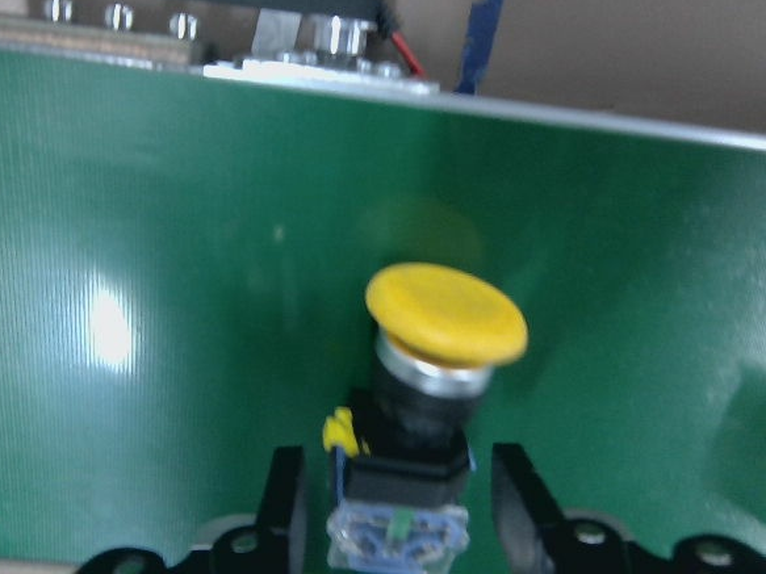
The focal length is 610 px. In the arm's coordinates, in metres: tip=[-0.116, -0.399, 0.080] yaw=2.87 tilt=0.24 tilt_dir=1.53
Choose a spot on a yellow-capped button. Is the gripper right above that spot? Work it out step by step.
Yellow-capped button: at (431, 352)
Where the gripper would land: (396, 479)
Gap right in the image: about 0.008 m
Gap up in the image: about 0.040 m
Image right, in the arm's axes = (cos(yaw), sin(yaw)) = (cos(2.87), sin(2.87)) = (-0.963, 0.268)
Image up, in the arm's axes = (-sin(yaw), cos(yaw)) = (-0.268, -0.963)
Move = gap right * image right + gap up * image up = 0.008 * (-0.963, 0.268) + 0.040 * (-0.268, -0.963) = (-0.018, -0.036) m
New position = tip + move = (-0.116, -0.399) + (-0.018, -0.036) = (-0.134, -0.435) m
Distance to move = sqrt((-0.018)^2 + (-0.036)^2) = 0.040 m
Lined up (within 0.02 m)? 0.040 >= 0.02, so no
